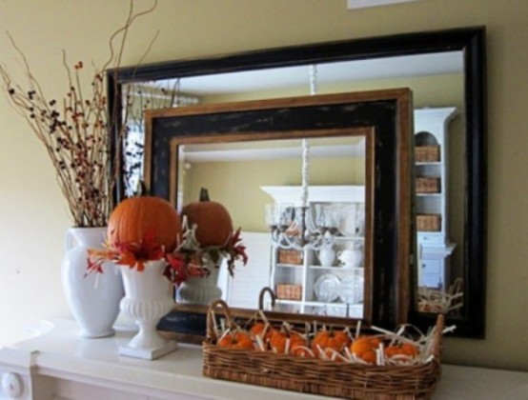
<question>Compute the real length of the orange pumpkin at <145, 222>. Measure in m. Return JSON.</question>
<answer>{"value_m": 0.19}</answer>
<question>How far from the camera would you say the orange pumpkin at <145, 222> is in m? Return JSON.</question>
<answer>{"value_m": 1.95}</answer>
